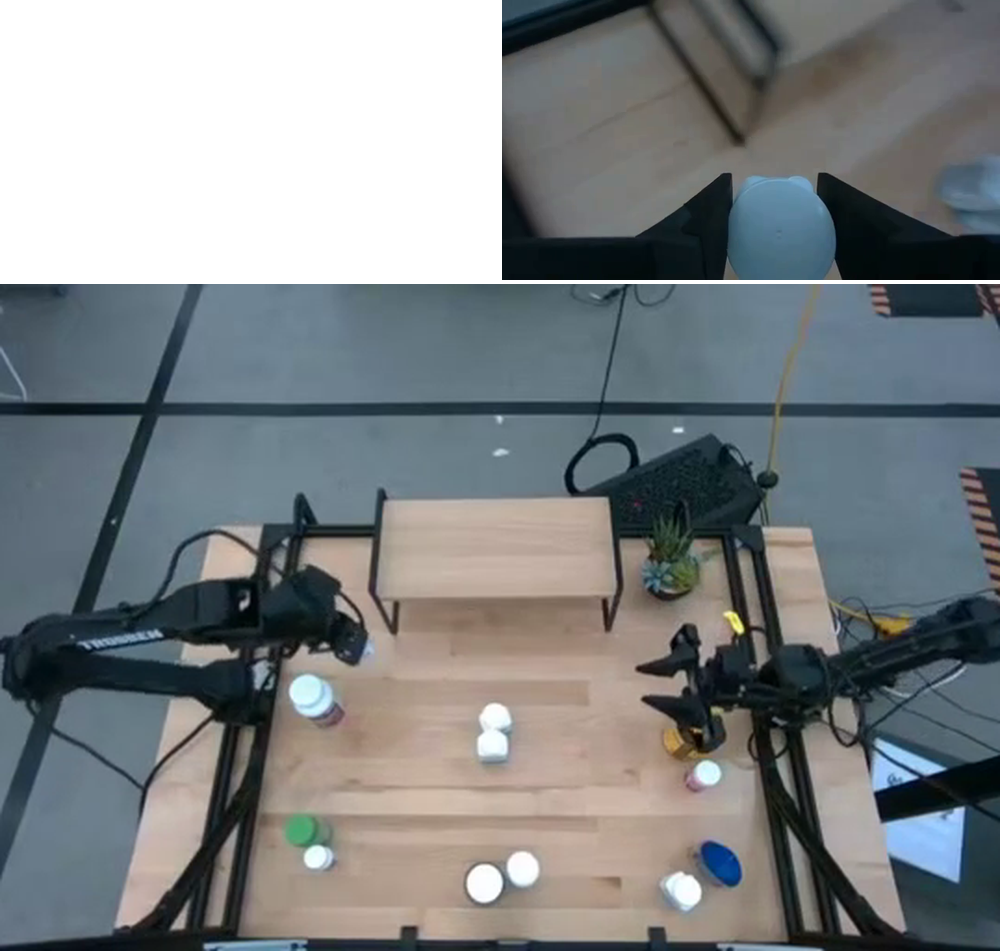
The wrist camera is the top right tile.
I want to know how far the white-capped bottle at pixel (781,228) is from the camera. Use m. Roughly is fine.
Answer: About 0.08 meters
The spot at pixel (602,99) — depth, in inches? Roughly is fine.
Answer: About 11 inches
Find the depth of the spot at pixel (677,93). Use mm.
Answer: About 284 millimeters
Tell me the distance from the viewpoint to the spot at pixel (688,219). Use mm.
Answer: About 67 millimeters
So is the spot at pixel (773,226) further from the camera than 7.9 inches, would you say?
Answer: No
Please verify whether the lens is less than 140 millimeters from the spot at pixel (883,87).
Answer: No
